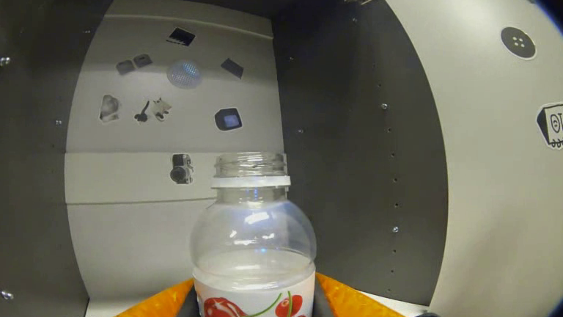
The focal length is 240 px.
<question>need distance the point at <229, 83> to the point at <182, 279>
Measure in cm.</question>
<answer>36.2</answer>
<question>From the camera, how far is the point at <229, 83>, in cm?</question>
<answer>37.5</answer>
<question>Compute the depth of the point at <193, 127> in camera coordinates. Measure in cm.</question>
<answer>32.7</answer>
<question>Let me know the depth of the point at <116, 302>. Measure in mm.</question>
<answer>209</answer>
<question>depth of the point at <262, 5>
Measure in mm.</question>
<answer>411</answer>
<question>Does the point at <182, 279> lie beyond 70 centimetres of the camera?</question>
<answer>No</answer>
